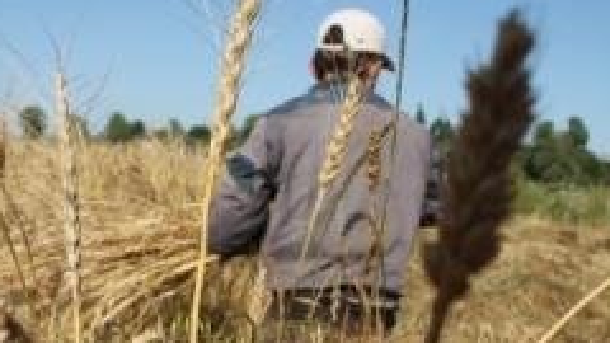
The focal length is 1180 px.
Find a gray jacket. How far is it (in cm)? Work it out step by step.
Pixel: (346, 201)
Endpoints: (212, 212), (435, 181)
Apparent span = √((435 - 212)² + (212 - 181)²) = 225 px
Actual span ≈ 61.9 cm
Depth = focal length × actual span / apparent span = 1180 × 61.9 / 225 = 324.6 cm
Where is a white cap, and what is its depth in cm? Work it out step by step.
Pixel: (354, 34)
Endpoints: (321, 24), (385, 44)
Apparent span = √((385 - 321)² + (44 - 24)²) = 67 px
Actual span ≈ 19.0 cm
Depth = focal length × actual span / apparent span = 1180 × 19.0 / 67 = 334.6 cm
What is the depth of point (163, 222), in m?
3.366
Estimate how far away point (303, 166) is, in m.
3.184
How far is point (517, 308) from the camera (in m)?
4.449
